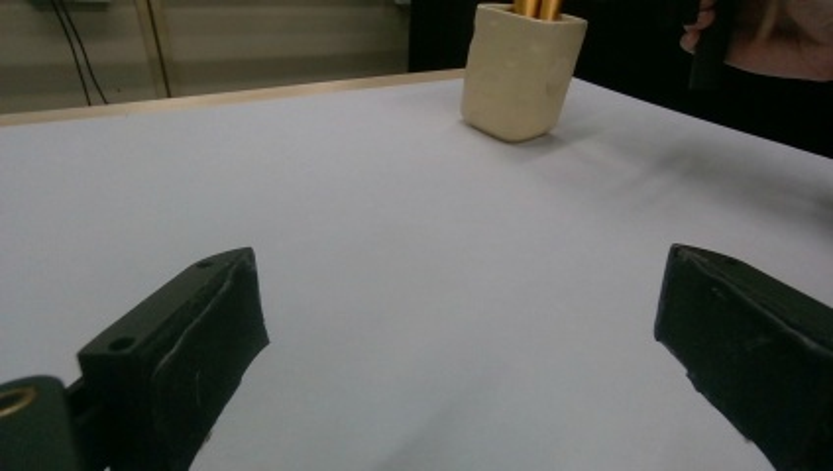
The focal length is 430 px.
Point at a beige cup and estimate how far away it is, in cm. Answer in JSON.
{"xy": [525, 50], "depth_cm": 35.6}
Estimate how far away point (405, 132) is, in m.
0.402
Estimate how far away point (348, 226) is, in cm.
26.6
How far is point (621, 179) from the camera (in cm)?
37.1
